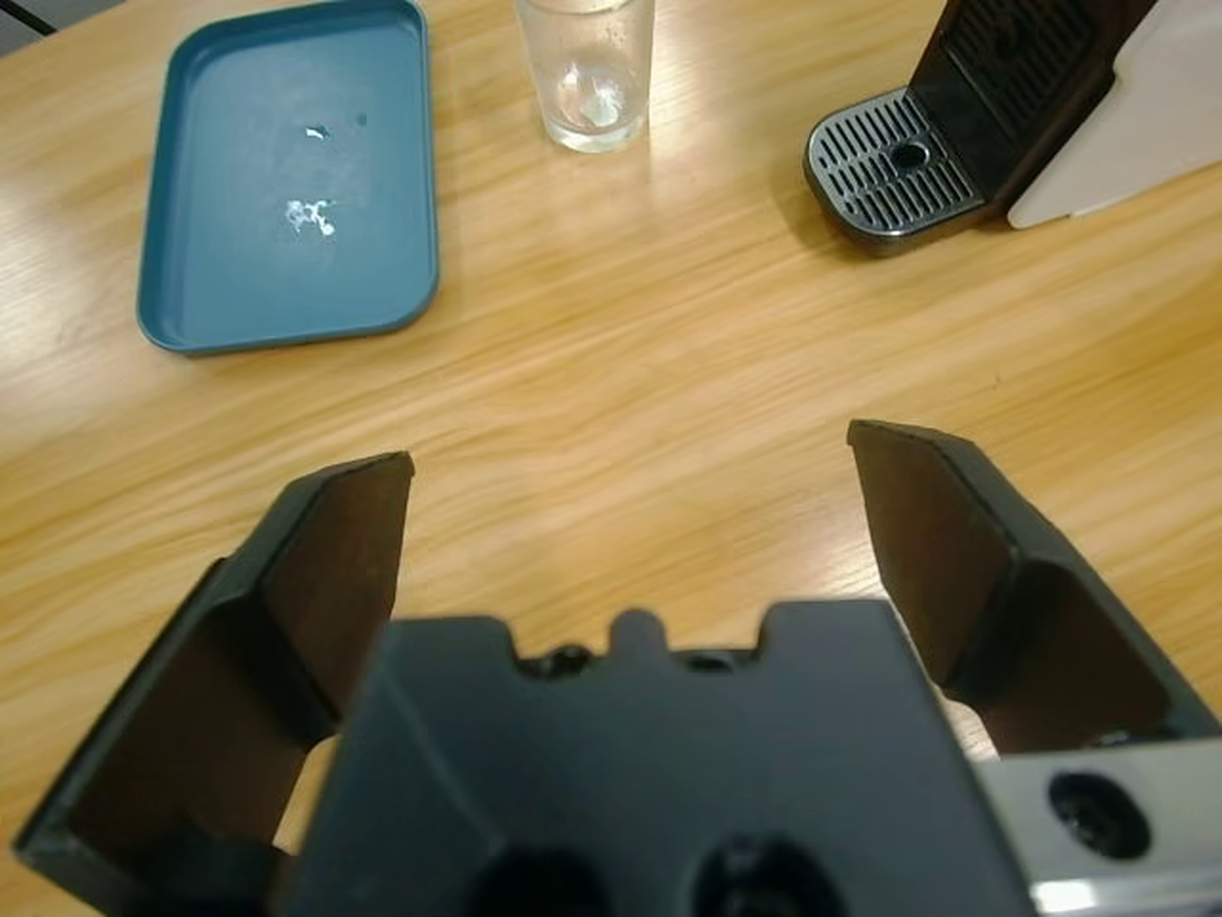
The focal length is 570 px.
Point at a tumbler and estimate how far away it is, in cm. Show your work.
Location: (587, 79)
Edges: (533, 77), (650, 77)
Size in pixels = 650 − 533 = 117 px
Physical size ≈ 6.3 cm
Depth = focal length × physical size ÷ size in pixels = 570 × 6.3 ÷ 117 = 30.7 cm
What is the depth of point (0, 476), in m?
0.30
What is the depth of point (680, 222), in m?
0.33
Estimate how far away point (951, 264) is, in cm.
31.5
